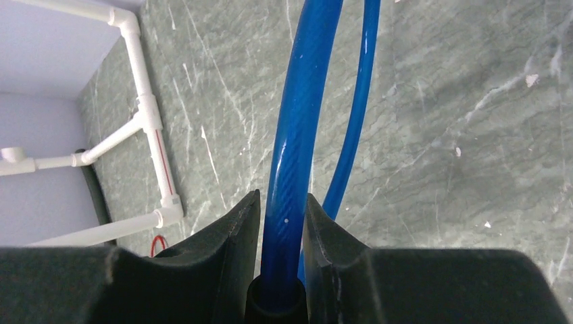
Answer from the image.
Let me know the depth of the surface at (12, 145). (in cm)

About 69.8cm.

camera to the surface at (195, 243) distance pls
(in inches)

About 3.2in.

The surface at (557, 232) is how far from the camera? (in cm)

About 22.6cm.

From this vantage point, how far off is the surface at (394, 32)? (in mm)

About 282mm.

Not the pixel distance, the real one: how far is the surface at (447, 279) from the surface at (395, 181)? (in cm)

About 28.2cm.

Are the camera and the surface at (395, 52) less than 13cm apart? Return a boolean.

False

